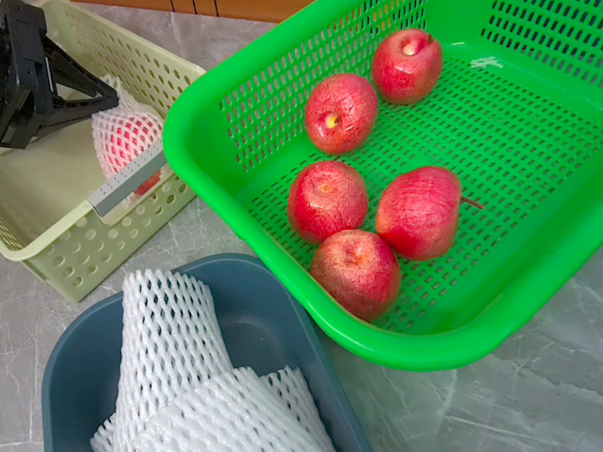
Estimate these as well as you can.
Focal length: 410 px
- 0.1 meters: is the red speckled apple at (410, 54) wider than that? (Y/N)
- N
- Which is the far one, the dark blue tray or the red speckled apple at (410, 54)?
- the red speckled apple
